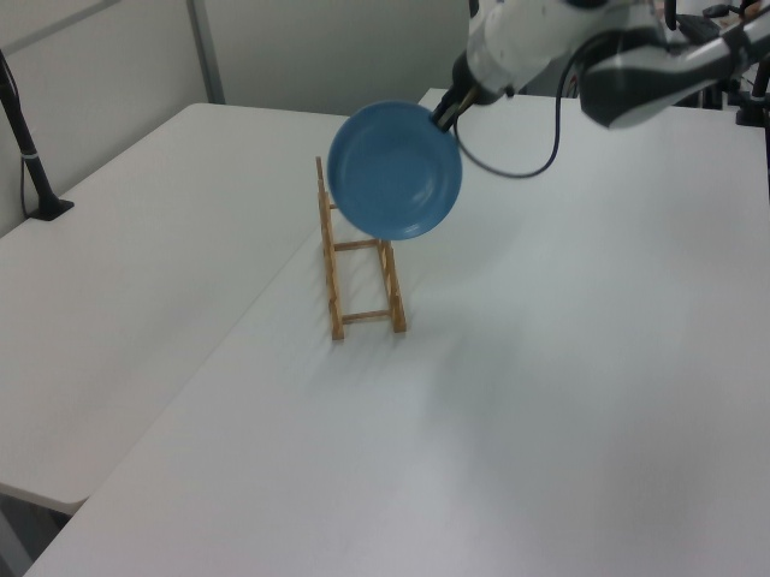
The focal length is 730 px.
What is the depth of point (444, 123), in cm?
95.2
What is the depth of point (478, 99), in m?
0.912
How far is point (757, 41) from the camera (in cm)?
75.2
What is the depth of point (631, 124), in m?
0.809
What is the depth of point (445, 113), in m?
0.949
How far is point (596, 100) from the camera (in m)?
0.796
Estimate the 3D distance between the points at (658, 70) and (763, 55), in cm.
11.1
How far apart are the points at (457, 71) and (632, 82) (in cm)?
22.5
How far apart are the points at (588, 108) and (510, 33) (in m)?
0.121
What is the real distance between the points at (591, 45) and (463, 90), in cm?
17.4
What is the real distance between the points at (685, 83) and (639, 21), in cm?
8.2
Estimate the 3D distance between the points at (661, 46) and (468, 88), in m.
0.226
